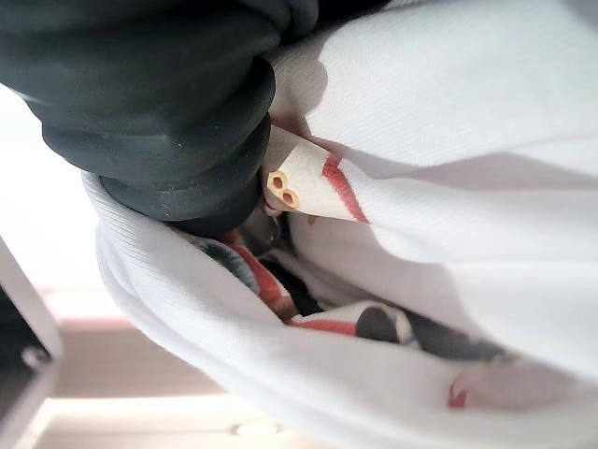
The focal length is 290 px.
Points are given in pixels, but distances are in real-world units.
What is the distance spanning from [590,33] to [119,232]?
100 millimetres

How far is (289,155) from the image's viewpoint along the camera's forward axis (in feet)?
0.23

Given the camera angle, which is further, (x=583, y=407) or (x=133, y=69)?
(x=583, y=407)

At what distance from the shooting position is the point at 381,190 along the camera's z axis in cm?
6.4

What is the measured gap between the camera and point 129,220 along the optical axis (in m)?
0.07

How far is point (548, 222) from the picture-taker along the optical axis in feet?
0.21

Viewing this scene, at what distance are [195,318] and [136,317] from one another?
0.02 meters

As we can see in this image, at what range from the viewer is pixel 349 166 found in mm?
68

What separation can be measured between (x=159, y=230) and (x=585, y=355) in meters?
0.10

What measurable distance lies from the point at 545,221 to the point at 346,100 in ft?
0.17

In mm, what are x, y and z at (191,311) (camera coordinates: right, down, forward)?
(-21, 16, 64)

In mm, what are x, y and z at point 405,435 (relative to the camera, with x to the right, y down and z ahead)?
(27, 45, 68)

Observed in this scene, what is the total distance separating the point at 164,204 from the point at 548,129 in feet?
0.27

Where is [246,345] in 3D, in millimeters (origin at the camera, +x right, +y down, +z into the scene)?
(-9, 24, 65)

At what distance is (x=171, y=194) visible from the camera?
61mm

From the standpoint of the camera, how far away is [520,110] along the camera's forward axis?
2.48 inches

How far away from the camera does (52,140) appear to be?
0.198ft

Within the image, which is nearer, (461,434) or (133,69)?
(133,69)

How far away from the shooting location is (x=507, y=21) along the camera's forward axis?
0.06 m

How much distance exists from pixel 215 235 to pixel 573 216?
82 millimetres
